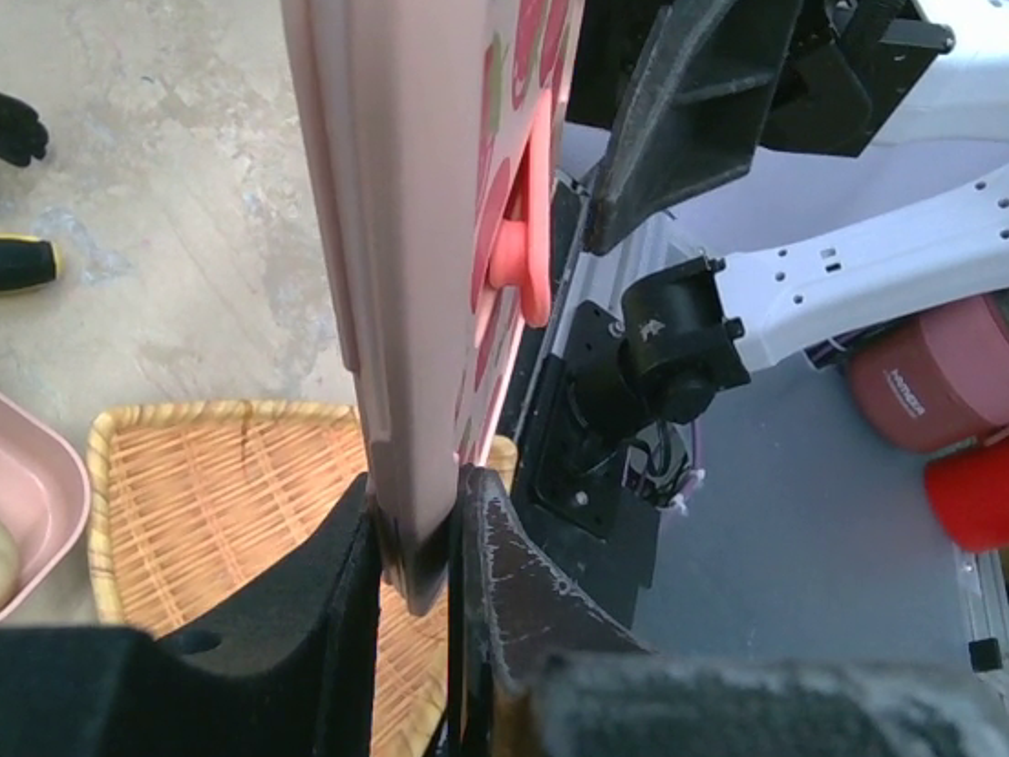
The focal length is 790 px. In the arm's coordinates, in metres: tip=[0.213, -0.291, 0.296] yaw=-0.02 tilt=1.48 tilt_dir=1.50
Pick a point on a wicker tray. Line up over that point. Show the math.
Wicker tray: pixel (220, 474)
Where the gripper would land: (127, 725)
Offset right in the image ~ 0.015 m
Offset up in the image ~ 0.118 m
Image right, in the arm's axes = (cos(yaw), sin(yaw)) = (cos(-0.02), sin(-0.02)) = (1.000, -0.020)
Image up, in the arm's axes = (-sin(yaw), cos(yaw)) = (0.020, 1.000)
Move = offset right * image right + offset up * image up = 0.015 * (1.000, -0.020) + 0.118 * (0.020, 1.000) = (0.017, 0.118) m
New position = tip + move = (0.213, -0.291) + (0.017, 0.118) = (0.230, -0.173) m
Length of the move = sqrt(0.017**2 + 0.118**2) = 0.119 m
Already lined up (within 0.02 m)? 0.119 >= 0.02, so no
